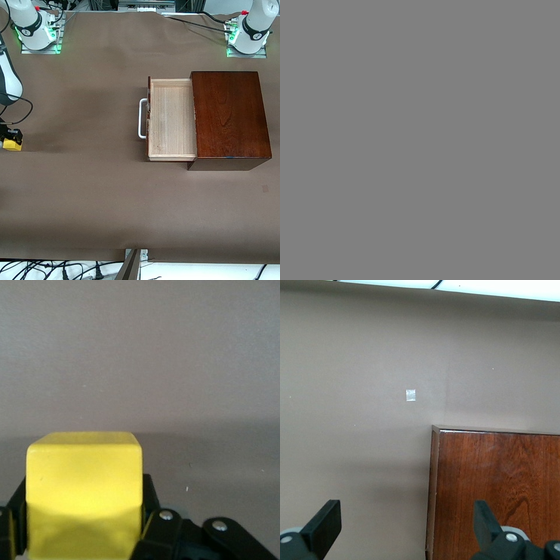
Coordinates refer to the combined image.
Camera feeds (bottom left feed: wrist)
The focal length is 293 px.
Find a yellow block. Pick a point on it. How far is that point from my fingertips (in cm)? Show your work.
Where the fingertips would meet: pixel (90, 490), depth: about 16.4 cm
Yellow block: pixel (83, 491), depth: about 11.7 cm
Forward = object depth - fingertip depth = 11.7 - 16.4 = -4.7 cm
Right of the fingertips: about 0.0 cm
Down from the fingertips: about -1.6 cm
Total distance = sqrt(forward^2 + right^2 + down^2) = sqrt((-4.7)^2 + 0.0^2 + (-1.6)^2) = 5.0 cm
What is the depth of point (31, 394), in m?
0.216
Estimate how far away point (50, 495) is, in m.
0.118
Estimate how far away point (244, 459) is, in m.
0.207
